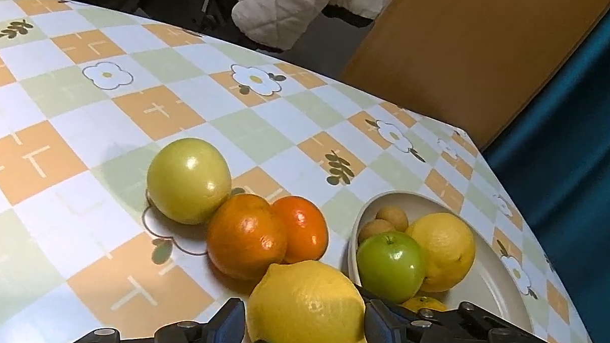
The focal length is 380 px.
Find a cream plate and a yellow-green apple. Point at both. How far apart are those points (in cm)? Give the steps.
Cream plate: at (503, 286), depth ~ 31.7 cm
Yellow-green apple: at (189, 181), depth ~ 18.9 cm
Offset in the image plane ~ 26.3 cm
Depth offset = 31.7 - 18.9 = 12.8 cm
Total distance = sqrt(offset in the image plane**2 + depth offset**2) = sqrt(26.3**2 + 12.8**2) = 29.2 cm
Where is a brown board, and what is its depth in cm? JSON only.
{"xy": [514, 4], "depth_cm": 49.8}
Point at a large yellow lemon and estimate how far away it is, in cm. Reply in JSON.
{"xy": [307, 317], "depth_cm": 14.6}
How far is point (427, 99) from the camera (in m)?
0.66
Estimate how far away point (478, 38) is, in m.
0.56
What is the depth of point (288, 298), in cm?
15.0
